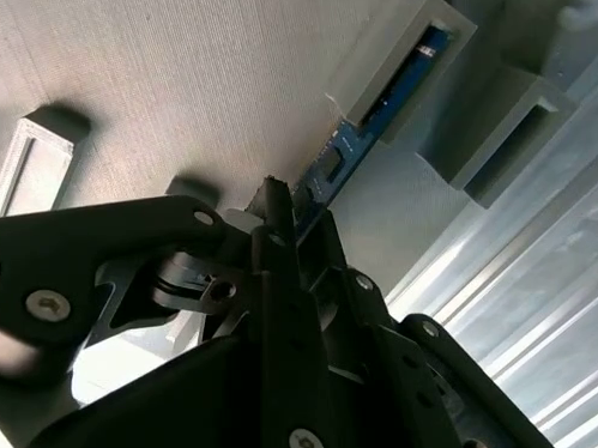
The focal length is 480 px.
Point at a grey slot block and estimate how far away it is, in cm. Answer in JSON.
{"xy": [48, 135], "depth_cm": 14.2}
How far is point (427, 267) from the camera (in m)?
0.18
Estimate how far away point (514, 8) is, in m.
0.13
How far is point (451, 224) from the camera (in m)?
0.17
